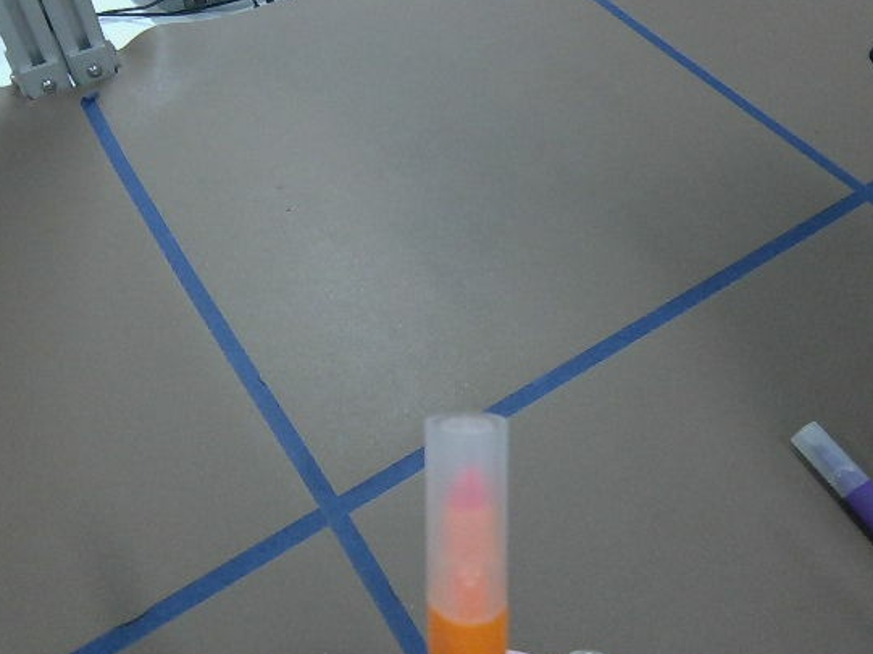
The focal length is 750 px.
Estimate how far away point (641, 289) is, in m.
0.437
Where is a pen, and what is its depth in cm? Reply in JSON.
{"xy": [467, 444], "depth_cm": 15.3}
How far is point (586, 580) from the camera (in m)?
0.337
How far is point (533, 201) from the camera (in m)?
0.479
